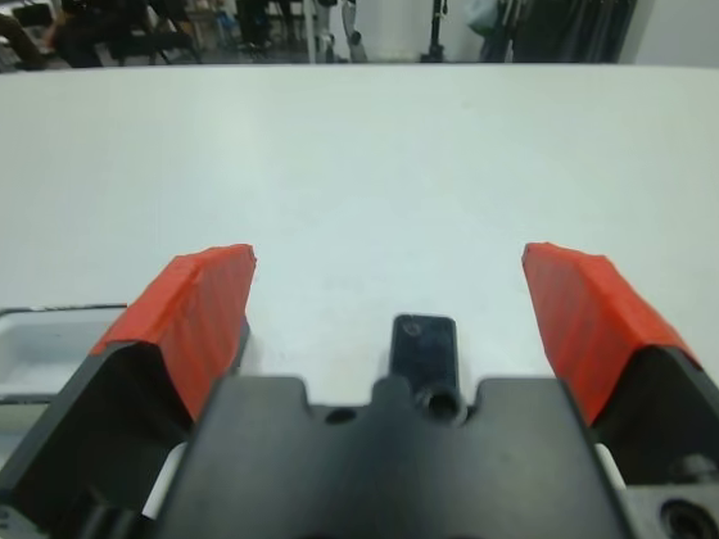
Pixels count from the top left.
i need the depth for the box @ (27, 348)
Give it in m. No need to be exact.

Roughly 0.17 m

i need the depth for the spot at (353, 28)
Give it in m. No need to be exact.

Roughly 2.61 m

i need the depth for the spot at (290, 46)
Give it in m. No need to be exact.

Roughly 3.19 m

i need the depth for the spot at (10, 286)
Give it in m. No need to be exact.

Roughly 0.21 m

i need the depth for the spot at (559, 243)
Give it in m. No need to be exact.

Roughly 0.22 m

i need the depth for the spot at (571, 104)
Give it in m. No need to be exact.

Roughly 0.42 m

